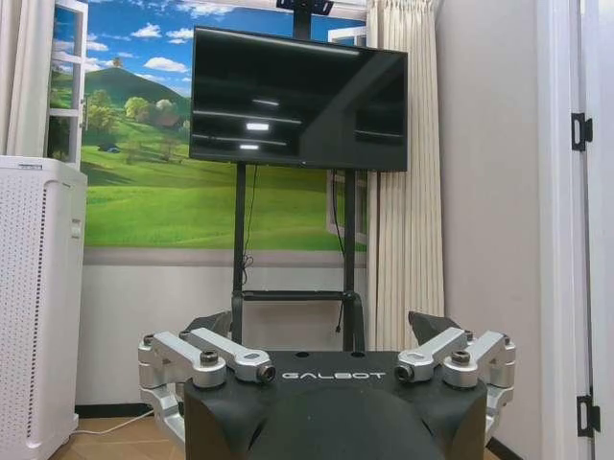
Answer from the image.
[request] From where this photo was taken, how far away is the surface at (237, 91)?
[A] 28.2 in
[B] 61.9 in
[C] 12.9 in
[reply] B
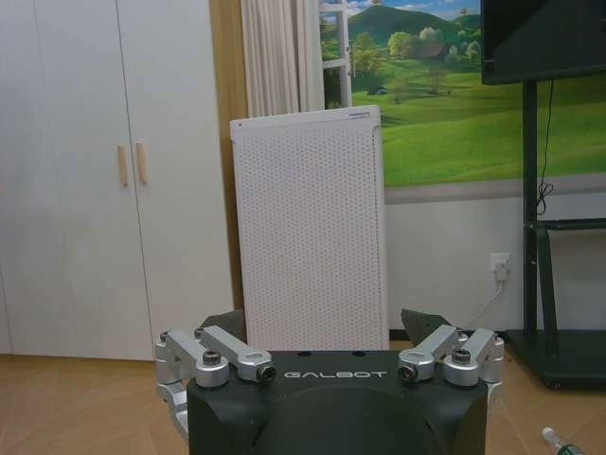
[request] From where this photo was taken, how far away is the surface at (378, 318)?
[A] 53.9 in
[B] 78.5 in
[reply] A
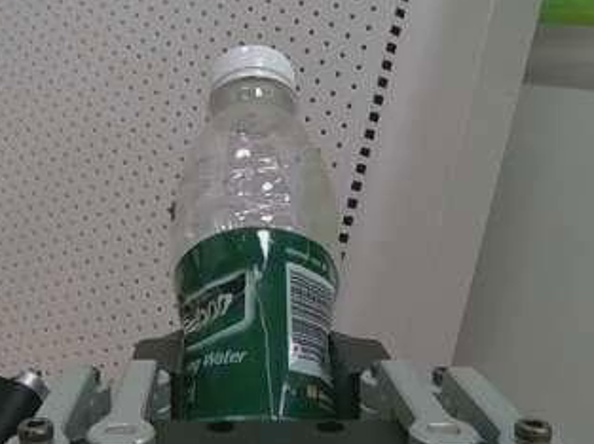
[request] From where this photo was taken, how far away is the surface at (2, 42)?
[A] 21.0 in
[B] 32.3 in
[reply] B
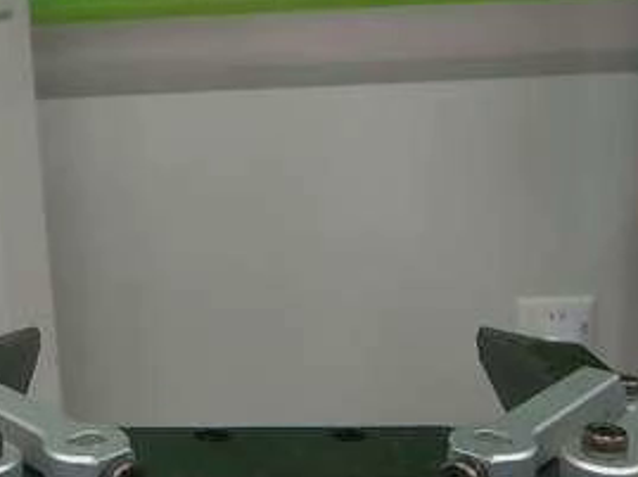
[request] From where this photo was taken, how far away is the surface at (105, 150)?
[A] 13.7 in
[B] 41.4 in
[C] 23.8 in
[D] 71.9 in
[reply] B
